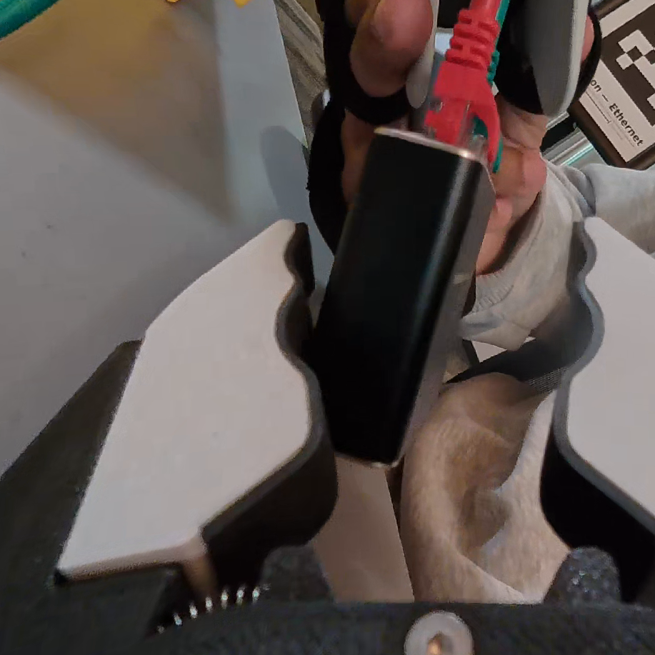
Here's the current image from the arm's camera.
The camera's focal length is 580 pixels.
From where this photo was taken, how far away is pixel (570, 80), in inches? ~5.1 inches.
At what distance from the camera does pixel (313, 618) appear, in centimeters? ~5.7 centimeters.
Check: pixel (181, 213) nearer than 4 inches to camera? No.
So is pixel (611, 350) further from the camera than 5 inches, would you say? No.
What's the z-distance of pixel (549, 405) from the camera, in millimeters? ~301 millimeters.
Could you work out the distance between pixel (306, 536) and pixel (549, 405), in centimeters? ~25.1 centimeters.
